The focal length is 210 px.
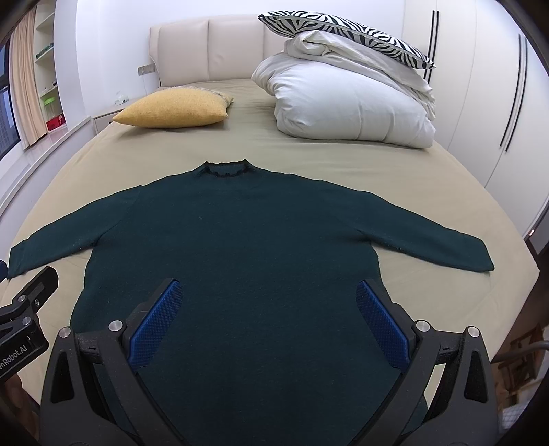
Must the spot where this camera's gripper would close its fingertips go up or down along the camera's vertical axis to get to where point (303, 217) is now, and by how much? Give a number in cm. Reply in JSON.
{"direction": "up", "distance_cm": 4.3}

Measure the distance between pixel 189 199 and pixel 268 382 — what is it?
1.127 ft

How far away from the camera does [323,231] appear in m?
0.352

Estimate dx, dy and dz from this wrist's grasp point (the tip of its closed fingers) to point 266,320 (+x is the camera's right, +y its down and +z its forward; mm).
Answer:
(-3, 87, 114)

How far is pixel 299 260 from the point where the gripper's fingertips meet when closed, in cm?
18.5

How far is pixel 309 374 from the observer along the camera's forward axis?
0.629 ft

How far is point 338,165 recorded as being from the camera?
1.810ft

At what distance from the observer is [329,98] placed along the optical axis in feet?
1.911

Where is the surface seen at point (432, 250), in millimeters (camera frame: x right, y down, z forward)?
(347, 62, 343)

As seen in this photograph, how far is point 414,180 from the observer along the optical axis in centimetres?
54.9

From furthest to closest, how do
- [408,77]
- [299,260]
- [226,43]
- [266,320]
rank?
[226,43] → [408,77] → [299,260] → [266,320]

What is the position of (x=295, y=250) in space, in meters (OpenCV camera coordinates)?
(0.042, 0.046, 0.321)

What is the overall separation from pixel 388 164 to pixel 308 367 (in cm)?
63.3

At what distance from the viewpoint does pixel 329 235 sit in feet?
1.135

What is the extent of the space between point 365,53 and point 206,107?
24.14 inches

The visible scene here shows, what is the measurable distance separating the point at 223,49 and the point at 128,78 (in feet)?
3.286

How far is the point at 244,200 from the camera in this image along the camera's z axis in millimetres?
399

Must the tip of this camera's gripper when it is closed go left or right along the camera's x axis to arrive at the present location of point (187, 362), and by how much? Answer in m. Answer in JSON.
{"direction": "left", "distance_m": 0.097}

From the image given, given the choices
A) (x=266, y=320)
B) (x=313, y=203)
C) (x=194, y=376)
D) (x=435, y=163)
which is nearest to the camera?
(x=194, y=376)

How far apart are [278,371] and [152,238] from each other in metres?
0.283

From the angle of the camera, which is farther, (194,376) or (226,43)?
(226,43)

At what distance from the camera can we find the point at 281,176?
18.04 inches

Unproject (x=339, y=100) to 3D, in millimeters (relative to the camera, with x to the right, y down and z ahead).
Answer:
(236, -398, 585)

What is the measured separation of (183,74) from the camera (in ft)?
4.538

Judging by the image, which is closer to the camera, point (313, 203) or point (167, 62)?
point (313, 203)

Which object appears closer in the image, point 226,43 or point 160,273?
point 160,273

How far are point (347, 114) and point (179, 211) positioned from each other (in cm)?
60.1
